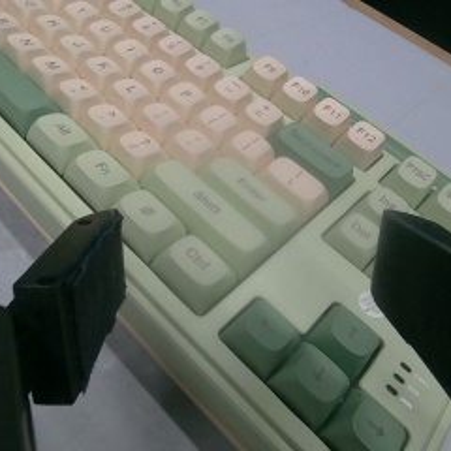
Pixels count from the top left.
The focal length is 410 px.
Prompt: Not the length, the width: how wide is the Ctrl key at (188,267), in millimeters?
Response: about 21 millimeters

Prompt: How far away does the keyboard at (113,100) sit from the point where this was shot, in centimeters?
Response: about 17 centimeters

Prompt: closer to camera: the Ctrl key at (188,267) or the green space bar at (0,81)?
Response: the Ctrl key

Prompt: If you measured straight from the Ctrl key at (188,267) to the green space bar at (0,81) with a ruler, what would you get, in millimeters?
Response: about 106 millimeters

